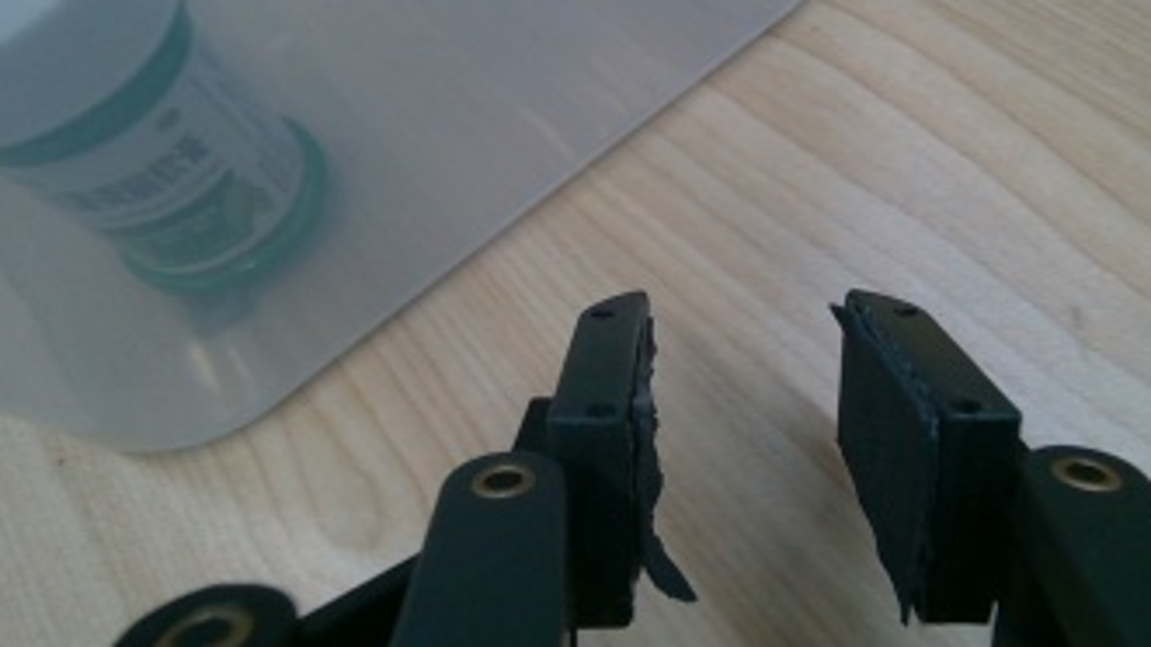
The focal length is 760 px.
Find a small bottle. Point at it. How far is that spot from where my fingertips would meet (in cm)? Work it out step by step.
Where the fingertips would meet: pixel (743, 343), depth ≈ 11.2 cm
Small bottle: pixel (99, 106), depth ≈ 9.7 cm
Ahead = object depth − fingertip depth = 9.7 − 11.2 = -1.5 cm
Right of the fingertips ≈ -8.4 cm
Down from the fingertips ≈ -3.1 cm
Straight-line distance = √(ahead² + right² + down²) = √((-1.5)² + (-8.4)² + (-3.1)²) = 9.1 cm
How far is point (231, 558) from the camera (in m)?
0.11
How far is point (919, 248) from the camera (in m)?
0.13
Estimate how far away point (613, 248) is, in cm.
13.3
